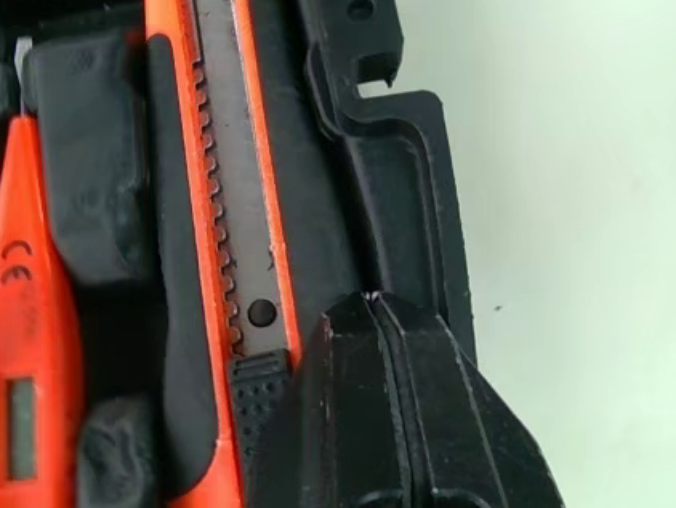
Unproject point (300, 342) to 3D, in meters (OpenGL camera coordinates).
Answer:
(-0.006, -0.014, -0.103)

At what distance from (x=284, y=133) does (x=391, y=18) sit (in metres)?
0.026

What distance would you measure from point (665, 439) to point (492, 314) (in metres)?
0.036

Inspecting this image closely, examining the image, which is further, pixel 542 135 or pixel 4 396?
pixel 542 135

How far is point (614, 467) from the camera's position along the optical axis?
0.107 meters

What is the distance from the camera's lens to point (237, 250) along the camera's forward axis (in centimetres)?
11.1

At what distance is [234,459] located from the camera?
9.6 cm

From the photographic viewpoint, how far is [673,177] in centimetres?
12.0

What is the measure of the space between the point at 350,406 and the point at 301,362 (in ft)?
0.061

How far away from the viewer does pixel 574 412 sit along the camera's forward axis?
11.0 centimetres

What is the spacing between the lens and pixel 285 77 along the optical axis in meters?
0.116

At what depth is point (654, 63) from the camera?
127mm

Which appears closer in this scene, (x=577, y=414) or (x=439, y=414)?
(x=439, y=414)

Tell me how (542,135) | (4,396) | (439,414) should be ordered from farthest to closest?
1. (542,135)
2. (4,396)
3. (439,414)

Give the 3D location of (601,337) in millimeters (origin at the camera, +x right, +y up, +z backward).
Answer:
(47, -15, -113)

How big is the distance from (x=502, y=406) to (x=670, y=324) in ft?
0.193

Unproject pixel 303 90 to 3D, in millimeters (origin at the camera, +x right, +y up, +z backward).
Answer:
(-6, 29, -115)

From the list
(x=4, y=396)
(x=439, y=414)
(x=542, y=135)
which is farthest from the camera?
(x=542, y=135)

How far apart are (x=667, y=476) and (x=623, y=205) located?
4.9 centimetres

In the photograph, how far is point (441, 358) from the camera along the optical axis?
79mm

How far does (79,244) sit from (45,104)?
0.026 meters

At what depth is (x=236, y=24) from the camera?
4.77 inches

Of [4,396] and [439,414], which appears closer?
[439,414]
